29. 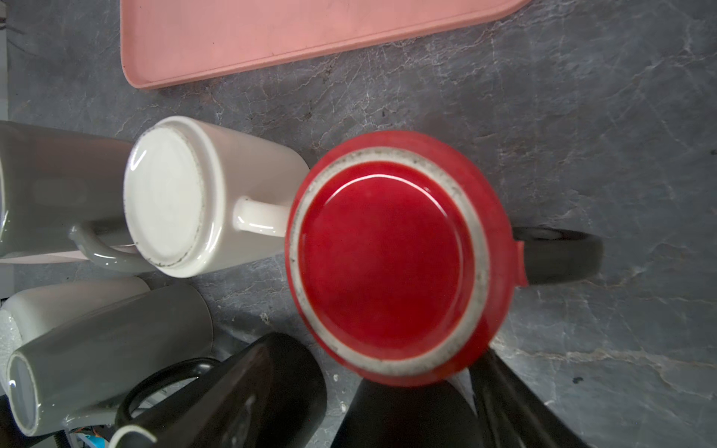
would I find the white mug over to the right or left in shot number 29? left
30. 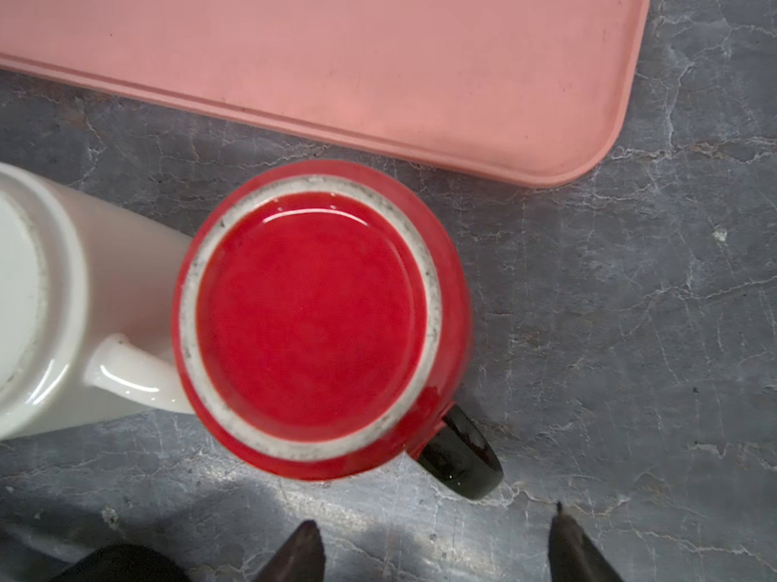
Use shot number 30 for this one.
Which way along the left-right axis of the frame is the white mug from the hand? left
